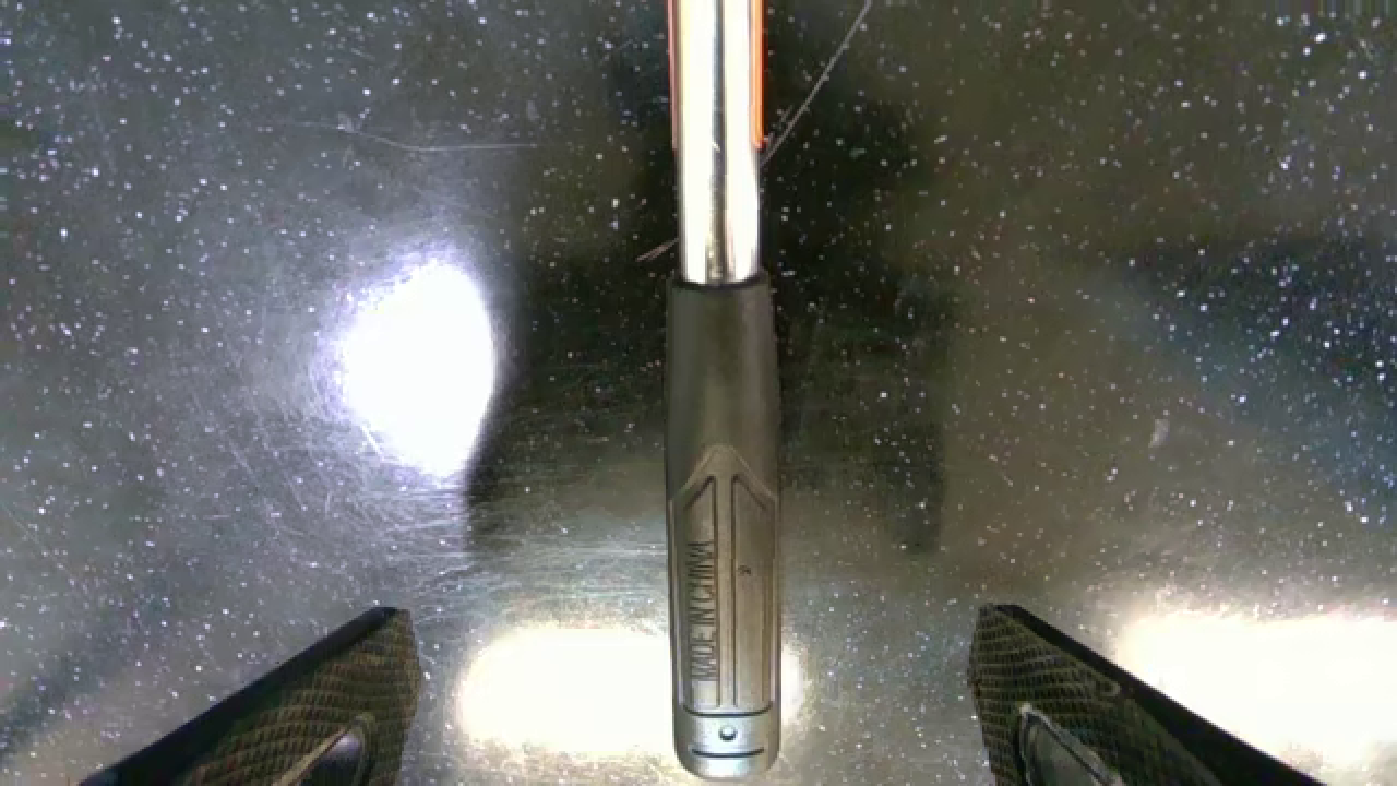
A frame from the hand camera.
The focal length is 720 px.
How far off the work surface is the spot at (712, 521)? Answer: 1.6 cm
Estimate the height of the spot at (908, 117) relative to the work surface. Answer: 0.0 cm
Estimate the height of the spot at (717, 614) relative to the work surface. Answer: 1.8 cm
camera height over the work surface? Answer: 9.7 cm
